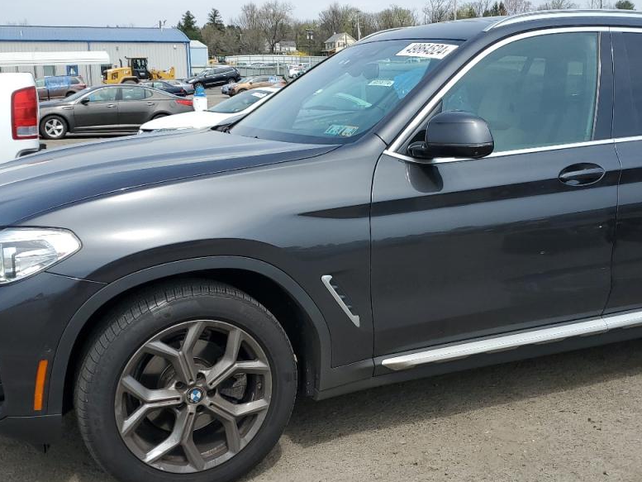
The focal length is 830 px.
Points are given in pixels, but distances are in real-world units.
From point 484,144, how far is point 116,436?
1.77 m

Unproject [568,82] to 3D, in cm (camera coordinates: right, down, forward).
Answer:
(115, -74, 379)

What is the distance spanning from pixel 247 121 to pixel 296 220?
1377 millimetres

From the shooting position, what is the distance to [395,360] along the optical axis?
11.2 feet

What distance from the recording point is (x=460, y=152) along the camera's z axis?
3.22m

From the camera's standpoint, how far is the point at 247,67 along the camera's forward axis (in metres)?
75.2

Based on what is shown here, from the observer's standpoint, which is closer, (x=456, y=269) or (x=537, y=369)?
(x=456, y=269)

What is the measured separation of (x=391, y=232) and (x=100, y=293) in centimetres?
114

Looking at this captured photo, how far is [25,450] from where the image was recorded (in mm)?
3689

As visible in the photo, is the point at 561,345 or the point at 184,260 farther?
the point at 561,345

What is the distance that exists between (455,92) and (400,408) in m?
1.55

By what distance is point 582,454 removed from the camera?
347 centimetres

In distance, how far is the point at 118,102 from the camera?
85.3 feet

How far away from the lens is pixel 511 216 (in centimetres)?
350

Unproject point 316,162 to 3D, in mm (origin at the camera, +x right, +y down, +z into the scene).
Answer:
(-18, -312, 3319)

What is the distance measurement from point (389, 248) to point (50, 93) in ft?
134

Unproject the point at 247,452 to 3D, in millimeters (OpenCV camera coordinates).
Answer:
(-286, 828, 3247)

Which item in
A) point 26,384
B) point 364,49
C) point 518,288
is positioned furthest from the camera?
point 364,49

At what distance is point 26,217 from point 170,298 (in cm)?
58

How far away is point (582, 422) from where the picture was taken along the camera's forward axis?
378 centimetres

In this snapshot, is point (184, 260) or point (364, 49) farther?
point (364, 49)

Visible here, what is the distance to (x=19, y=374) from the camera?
116 inches

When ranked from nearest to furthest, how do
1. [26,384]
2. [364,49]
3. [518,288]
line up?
[26,384] < [518,288] < [364,49]
